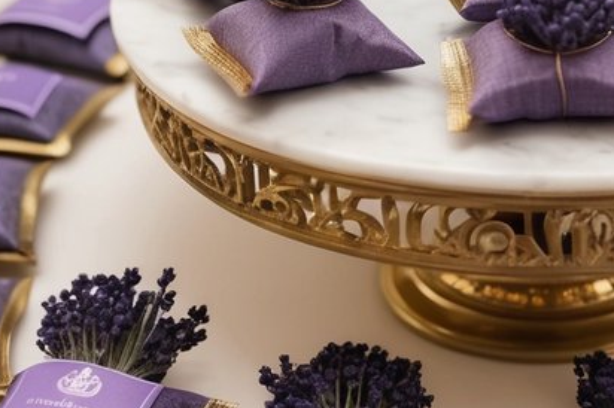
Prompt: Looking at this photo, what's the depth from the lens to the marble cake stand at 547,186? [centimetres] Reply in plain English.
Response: The estimated depth of the marble cake stand at 547,186 from the camera is 95.9cm.

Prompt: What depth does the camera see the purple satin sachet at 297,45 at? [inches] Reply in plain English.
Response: The z-distance from the camera to the purple satin sachet at 297,45 is 40.2in.

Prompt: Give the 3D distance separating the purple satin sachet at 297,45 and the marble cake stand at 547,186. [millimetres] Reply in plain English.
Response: The distance of the purple satin sachet at 297,45 from the marble cake stand at 547,186 is about 127mm.

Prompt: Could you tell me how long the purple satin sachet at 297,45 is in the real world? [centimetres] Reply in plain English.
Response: Physically, the purple satin sachet at 297,45 is about 9.0cm in length.

